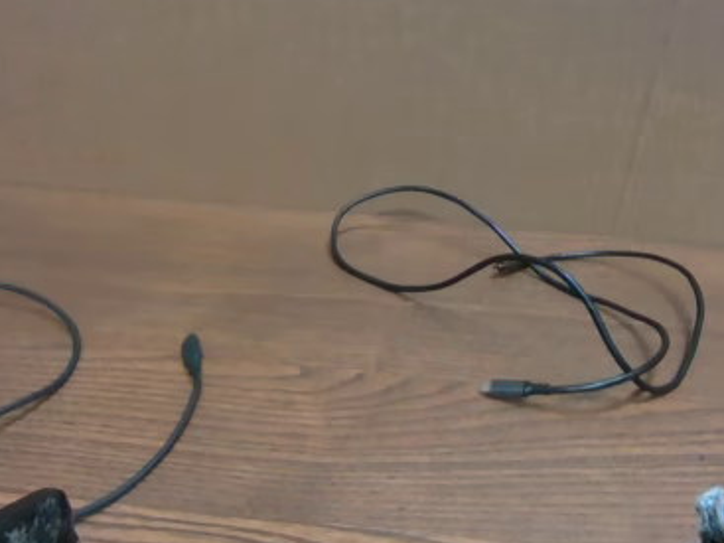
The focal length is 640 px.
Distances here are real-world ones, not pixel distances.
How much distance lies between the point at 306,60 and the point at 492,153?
184mm

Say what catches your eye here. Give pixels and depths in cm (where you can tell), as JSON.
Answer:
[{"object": "looped cable", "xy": [584, 295]}, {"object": "brown cardboard wall", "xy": [358, 66], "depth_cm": 57.0}]

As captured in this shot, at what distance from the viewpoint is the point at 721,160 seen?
56.5 cm

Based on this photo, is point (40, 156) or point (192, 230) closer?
point (192, 230)

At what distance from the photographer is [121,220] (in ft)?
1.956

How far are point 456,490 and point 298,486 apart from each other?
3.13 inches

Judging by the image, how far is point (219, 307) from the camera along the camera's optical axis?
1.534 ft

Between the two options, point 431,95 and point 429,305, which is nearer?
point 429,305

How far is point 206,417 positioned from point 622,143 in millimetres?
431

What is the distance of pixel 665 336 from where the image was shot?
17.37 inches

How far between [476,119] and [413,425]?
320mm

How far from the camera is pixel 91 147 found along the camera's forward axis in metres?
0.636

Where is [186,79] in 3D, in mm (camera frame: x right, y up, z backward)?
(-157, 172, -595)

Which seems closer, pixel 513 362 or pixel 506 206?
pixel 513 362

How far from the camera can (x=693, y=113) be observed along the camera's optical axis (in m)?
0.550

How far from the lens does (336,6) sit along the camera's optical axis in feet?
1.803

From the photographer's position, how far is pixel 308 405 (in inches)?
14.68

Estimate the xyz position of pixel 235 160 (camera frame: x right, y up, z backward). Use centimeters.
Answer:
(-11.9, 10.4, -62.3)
